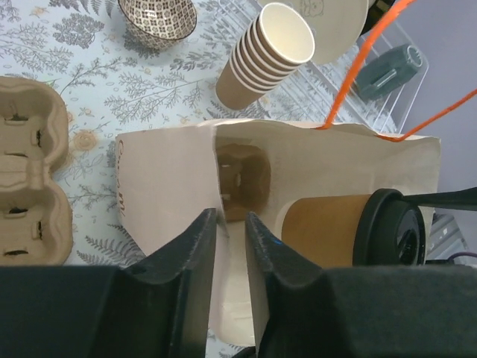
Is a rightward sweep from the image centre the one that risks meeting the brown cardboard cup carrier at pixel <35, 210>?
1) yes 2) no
2
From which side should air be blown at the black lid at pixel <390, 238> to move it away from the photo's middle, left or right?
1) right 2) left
2
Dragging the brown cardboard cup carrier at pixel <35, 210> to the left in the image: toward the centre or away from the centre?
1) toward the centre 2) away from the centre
2
